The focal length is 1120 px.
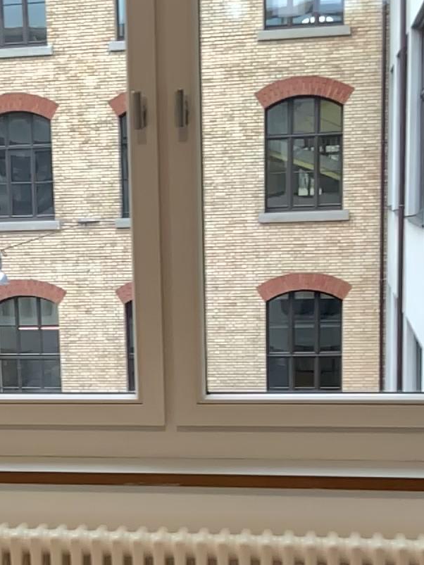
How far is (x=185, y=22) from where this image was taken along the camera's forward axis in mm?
2473

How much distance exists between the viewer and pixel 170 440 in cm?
253

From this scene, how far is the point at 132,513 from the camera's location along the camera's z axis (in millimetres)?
2482

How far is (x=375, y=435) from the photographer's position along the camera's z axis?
8.18 ft

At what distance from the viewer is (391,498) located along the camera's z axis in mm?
2456

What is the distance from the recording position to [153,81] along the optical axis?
95.9 inches

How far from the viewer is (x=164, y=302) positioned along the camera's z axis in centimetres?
251

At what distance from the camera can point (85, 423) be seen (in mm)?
2544
